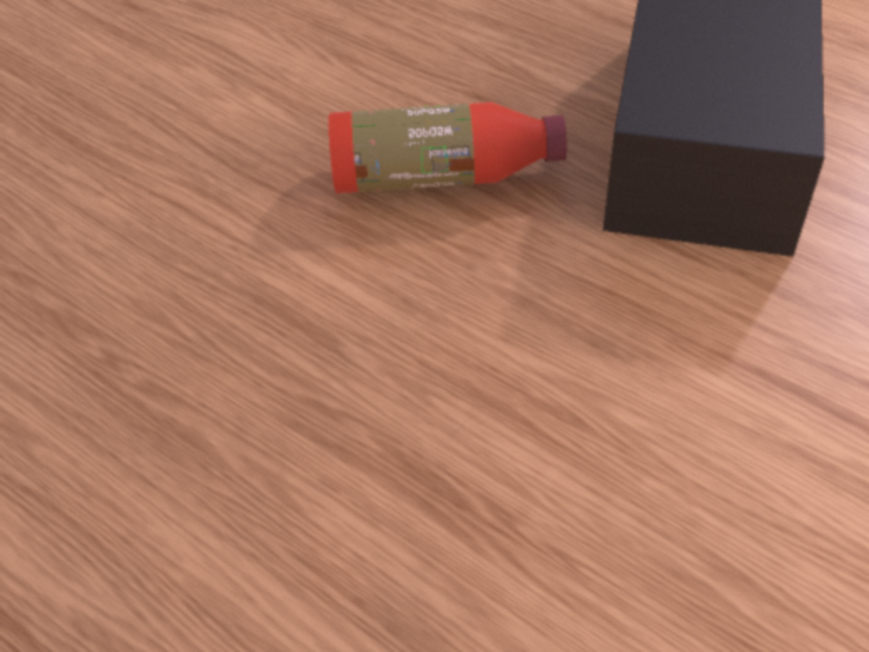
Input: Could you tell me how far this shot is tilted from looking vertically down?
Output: 39°
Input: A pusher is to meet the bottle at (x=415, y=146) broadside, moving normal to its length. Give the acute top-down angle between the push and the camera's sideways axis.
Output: 89°
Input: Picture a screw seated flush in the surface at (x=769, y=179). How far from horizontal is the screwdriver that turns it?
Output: 0°
